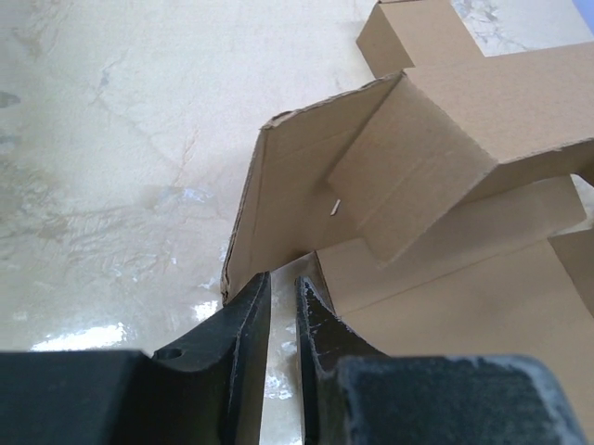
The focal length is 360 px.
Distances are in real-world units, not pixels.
Distance of pixel (174, 101) relative to pixel (490, 92)? approximately 10.5 inches
In this image, is pixel (414, 114) over 10 inches away from the camera? no
How far apart are pixel (178, 41) and pixel (484, 120) in real space, point to point? approximately 12.5 inches
Which is the more faraway one, pixel (490, 92) or pixel (554, 264)? pixel (554, 264)
Quick sanity check: pixel (484, 120) more than 2 inches out from the camera? yes
How far into the scene is pixel (178, 41), counting from the camera? approximately 13.7 inches
